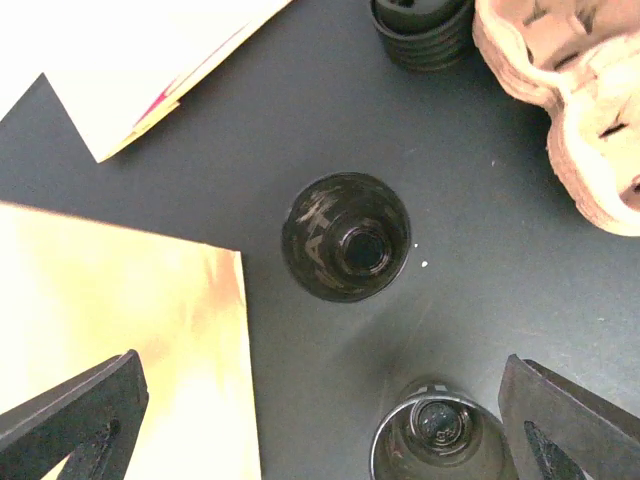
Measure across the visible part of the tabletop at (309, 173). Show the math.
Physical size ≈ 41.1 cm
Opposite edges: (273, 20), (371, 434)
Size in the image = √((371 - 273)² + (434 - 20)²) = 425 px
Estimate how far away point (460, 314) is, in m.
0.323
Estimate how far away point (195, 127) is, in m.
0.415
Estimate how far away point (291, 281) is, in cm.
36.6
